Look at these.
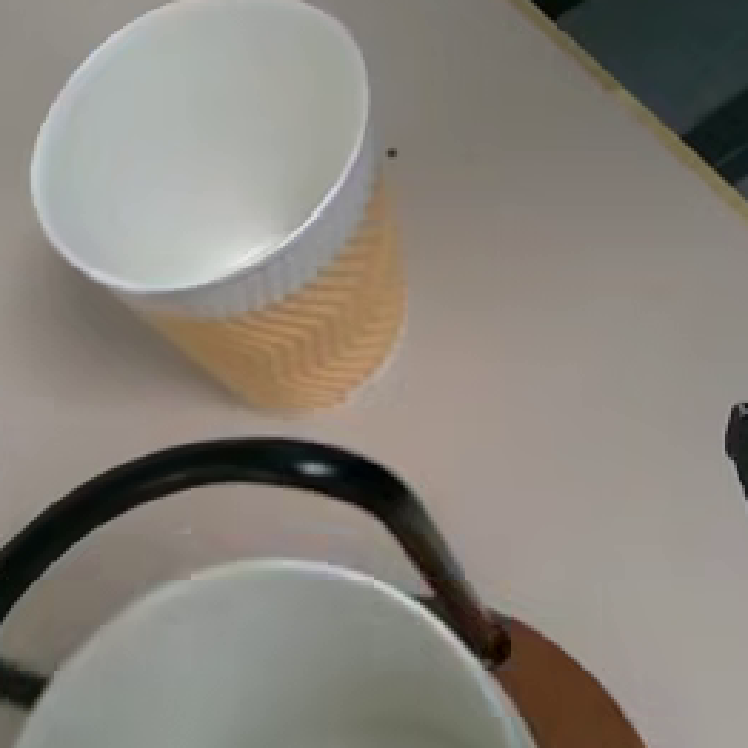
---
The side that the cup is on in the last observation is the left.
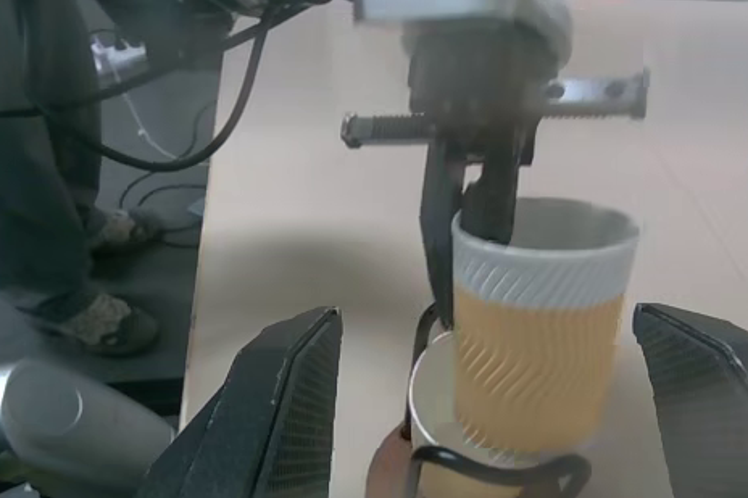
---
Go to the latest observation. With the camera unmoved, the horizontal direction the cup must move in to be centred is left.
